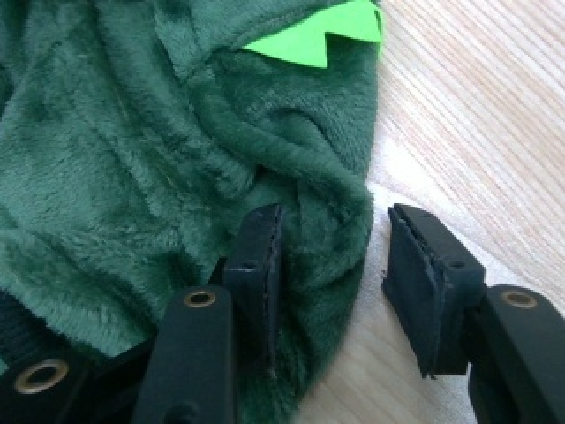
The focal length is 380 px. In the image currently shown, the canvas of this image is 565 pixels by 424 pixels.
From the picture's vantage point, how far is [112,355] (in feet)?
0.257

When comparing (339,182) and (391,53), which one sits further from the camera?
(391,53)

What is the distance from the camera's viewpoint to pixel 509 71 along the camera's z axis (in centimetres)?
11.8

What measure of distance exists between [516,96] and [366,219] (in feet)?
0.232

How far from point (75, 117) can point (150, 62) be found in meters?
0.025

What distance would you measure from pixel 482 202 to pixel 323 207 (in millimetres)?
51

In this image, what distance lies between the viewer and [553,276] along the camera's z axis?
101mm

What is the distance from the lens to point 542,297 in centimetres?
6.4

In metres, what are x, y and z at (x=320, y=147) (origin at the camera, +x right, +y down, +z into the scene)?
(0.009, -0.016, 0.093)

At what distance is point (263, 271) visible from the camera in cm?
7.1

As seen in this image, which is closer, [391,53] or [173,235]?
[173,235]

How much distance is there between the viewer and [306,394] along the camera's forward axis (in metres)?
0.094

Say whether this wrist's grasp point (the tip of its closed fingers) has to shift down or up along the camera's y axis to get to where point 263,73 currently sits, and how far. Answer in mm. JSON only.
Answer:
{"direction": "up", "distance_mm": 44}

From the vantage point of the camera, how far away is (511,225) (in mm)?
106

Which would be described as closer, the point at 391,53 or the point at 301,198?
the point at 301,198

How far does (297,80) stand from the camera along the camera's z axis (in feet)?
0.314

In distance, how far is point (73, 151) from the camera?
97mm

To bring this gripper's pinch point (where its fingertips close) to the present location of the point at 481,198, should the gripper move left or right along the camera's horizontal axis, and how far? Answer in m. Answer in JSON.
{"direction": "right", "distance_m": 0.043}

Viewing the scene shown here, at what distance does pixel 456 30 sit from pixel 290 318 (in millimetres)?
108

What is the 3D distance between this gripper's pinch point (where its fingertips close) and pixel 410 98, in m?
0.053

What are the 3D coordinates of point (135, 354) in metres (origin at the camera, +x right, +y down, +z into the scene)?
(-0.025, 0.024, 0.065)

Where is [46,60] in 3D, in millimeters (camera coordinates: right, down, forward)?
(-62, -40, 104)

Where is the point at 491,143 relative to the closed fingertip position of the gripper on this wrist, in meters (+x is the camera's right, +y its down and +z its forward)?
(0.048, -0.029, 0.001)

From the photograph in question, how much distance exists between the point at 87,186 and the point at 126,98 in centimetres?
2.7

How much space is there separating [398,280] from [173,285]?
0.051 metres
